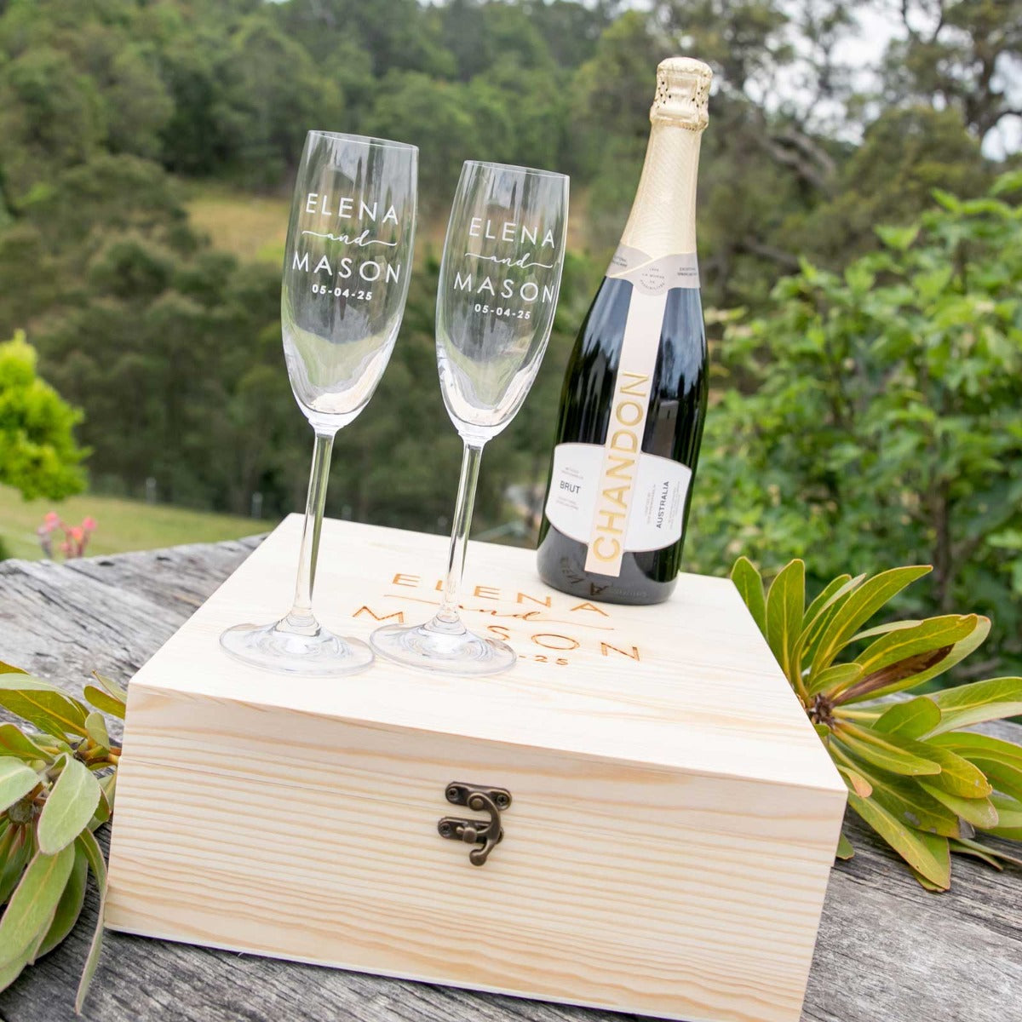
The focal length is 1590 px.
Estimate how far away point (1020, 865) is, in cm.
87.7
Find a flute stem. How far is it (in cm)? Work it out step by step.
Location: (311, 538)
Opposite edges: (298, 633), (325, 433)
Apparent span = √((325 − 298)² + (633 − 433)²) = 202 px
Actual span ≈ 9.5 cm
Distance = focal length × actual span / apparent span = 1590 × 9.5 / 202 = 74.8 cm
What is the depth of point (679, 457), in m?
0.94
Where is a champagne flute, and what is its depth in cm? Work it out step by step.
Location: (334, 347)
Opposite edges: (293, 670), (363, 139)
Apparent span = √((363 − 293)² + (670 − 139)²) = 536 px
Actual span ≈ 23.9 cm
Distance = focal length × actual span / apparent span = 1590 × 23.9 / 536 = 70.9 cm
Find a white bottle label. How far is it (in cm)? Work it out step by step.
Location: (620, 466)
Opposite edges: (605, 573), (654, 261)
Apparent span = √((654 − 605)² + (573 − 261)²) = 316 px
Actual span ≈ 18.5 cm
Distance = focal length × actual span / apparent span = 1590 × 18.5 / 316 = 93.1 cm
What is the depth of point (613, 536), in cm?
93.3
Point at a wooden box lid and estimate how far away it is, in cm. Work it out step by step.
Location: (554, 679)
Opposite edges: (201, 607), (804, 714)
Apparent span = √((804 − 201)² + (714 − 607)²) = 612 px
Actual span ≈ 30.9 cm
Distance = focal length × actual span / apparent span = 1590 × 30.9 / 612 = 80.3 cm
